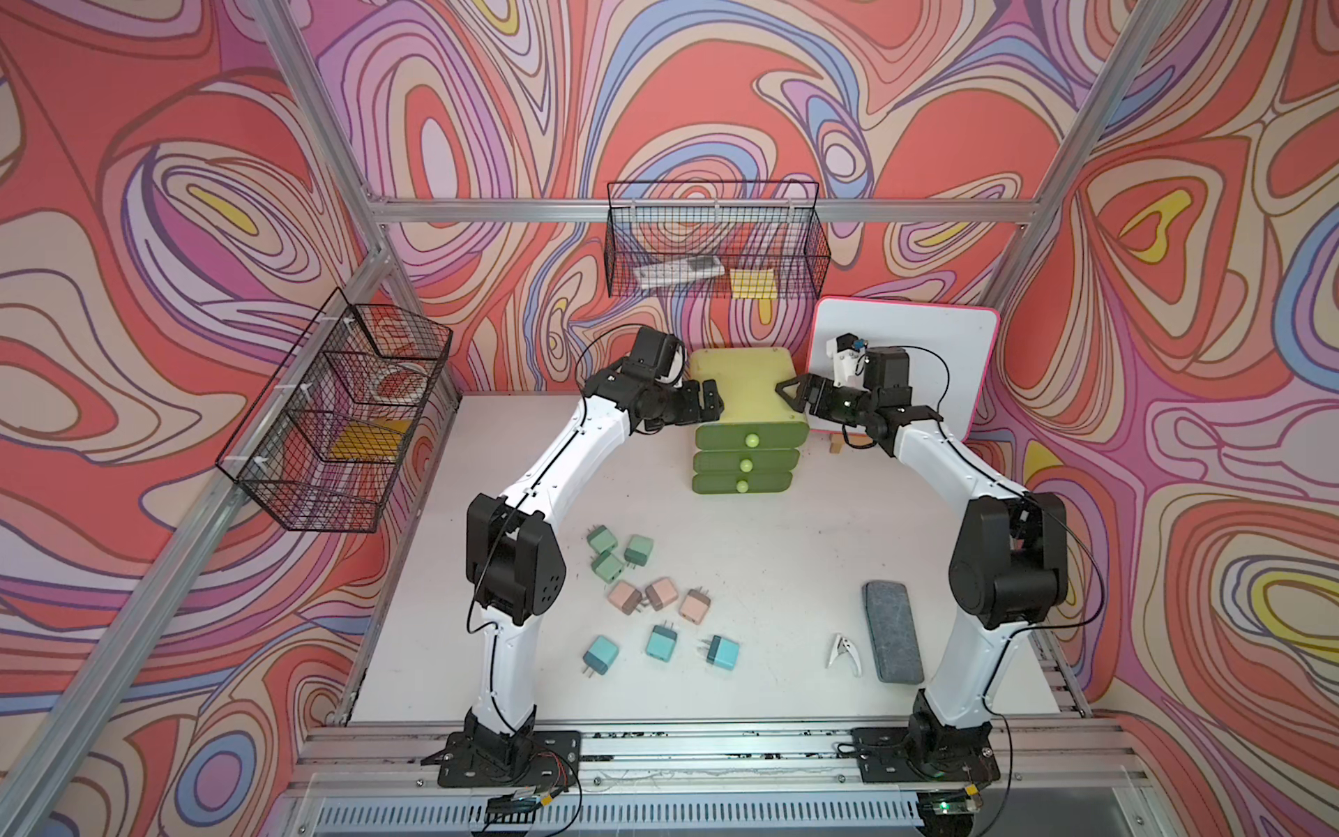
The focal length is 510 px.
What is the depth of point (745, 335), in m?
1.151
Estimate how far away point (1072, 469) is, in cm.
84.4
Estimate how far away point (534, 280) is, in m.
1.037
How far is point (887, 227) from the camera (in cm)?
96.3
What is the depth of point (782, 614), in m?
0.891
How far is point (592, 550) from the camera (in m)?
0.959
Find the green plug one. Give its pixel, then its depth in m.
(601, 538), 0.961 m
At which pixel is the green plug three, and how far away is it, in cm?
(606, 565), 92.3 cm
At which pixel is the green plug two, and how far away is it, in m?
(639, 547), 0.955 m
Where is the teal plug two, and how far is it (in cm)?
(661, 642), 84.0 cm
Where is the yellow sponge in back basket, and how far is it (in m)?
(747, 278), 0.920 m
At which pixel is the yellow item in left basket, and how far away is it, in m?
(368, 439), 0.729 m
